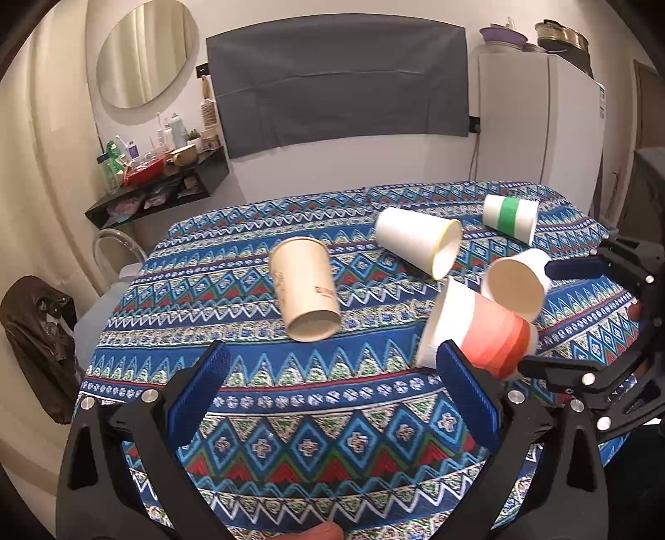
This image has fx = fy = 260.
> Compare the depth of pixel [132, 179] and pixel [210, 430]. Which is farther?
pixel [132, 179]
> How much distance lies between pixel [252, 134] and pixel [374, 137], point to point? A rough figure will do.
~54 cm
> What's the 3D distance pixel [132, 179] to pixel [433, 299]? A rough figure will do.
~110 cm
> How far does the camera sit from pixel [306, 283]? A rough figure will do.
~22 cm
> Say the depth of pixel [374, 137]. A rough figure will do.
~103 cm
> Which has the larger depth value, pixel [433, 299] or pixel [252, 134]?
pixel [252, 134]
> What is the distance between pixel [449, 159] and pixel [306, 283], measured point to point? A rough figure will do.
~123 cm
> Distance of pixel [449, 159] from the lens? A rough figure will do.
~112 cm
